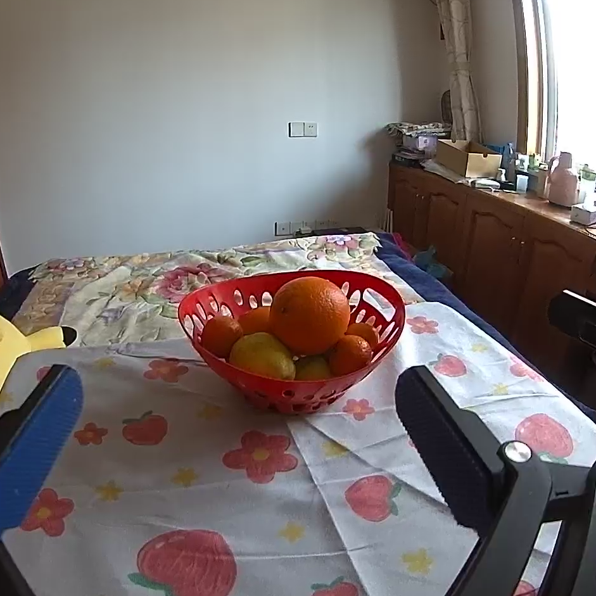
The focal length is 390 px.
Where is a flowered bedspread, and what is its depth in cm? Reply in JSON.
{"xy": [192, 523], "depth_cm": 26.2}
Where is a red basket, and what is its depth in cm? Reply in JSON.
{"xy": [235, 297], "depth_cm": 49.5}
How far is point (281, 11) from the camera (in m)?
1.863
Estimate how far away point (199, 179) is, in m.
2.160
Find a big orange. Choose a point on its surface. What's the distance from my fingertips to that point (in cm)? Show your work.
Where the fingertips would meet: pixel (240, 359), depth ≈ 13.1 cm
Big orange: pixel (308, 320), depth ≈ 35.4 cm
Ahead = object depth − fingertip depth = 35.4 − 13.1 = 22.3 cm
Right of the fingertips ≈ 6.3 cm
Down from the fingertips ≈ 2.3 cm
Straight-line distance = √(ahead² + right² + down²) = √(22.3² + 6.3² + 2.3²) = 23.3 cm
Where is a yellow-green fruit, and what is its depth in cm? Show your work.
Position in the image: (259, 354)
Opposite edges: (233, 346), (293, 361)
Apparent size = √((293 − 233)² + (361 − 346)²) = 62 px
Actual size ≈ 5.9 cm
Depth = focal length × actual size ÷ apparent size = 390 × 5.9 ÷ 62 = 37.1 cm
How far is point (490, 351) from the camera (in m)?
0.451
